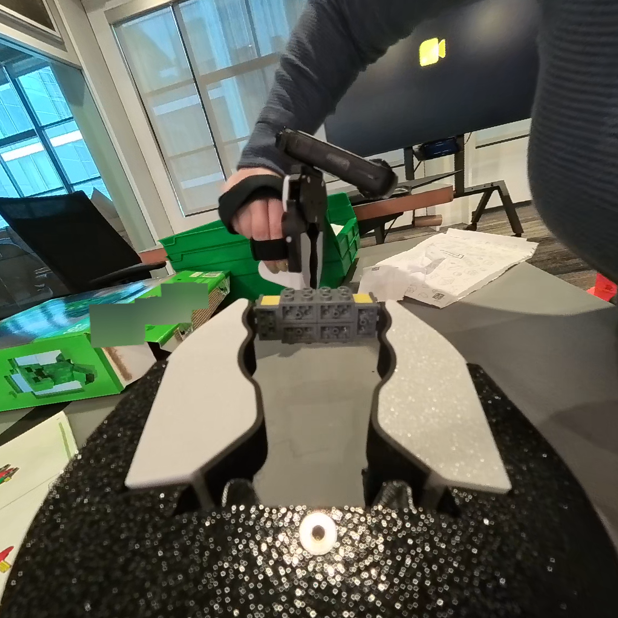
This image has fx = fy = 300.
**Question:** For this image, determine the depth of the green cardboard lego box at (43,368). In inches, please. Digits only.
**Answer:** 12

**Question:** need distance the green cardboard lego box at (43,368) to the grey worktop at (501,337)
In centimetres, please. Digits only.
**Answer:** 45

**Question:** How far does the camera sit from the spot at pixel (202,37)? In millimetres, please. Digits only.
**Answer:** 3449

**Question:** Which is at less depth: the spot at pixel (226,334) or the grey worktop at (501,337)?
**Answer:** spot at pixel (226,334)

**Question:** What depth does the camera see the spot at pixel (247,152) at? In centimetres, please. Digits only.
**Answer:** 37

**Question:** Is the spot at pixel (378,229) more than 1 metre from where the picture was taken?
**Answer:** yes

